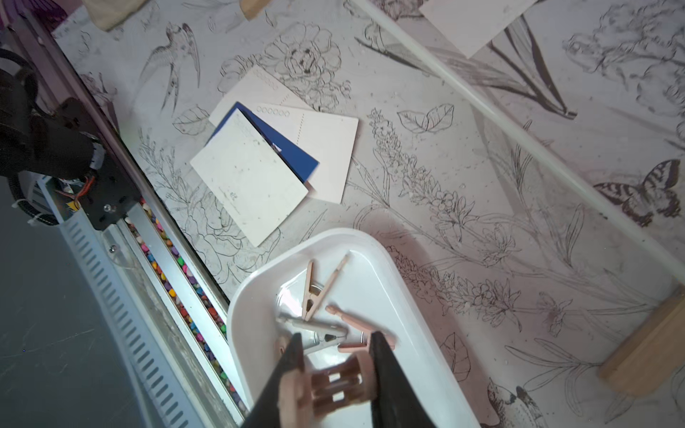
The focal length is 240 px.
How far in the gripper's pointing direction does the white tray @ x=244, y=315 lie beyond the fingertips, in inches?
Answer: Measured along the approach axis, the fingertips are short of the white tray @ x=244, y=315 by 4.0 inches.
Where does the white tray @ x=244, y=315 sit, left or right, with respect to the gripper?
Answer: To line up with the white tray @ x=244, y=315, the gripper must shift left.
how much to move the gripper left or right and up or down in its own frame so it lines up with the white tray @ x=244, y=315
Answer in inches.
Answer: In gripper coordinates, pointing the fingers straight at the white tray @ x=244, y=315 calls for a shift of 3.5 inches left and 4.0 inches down.
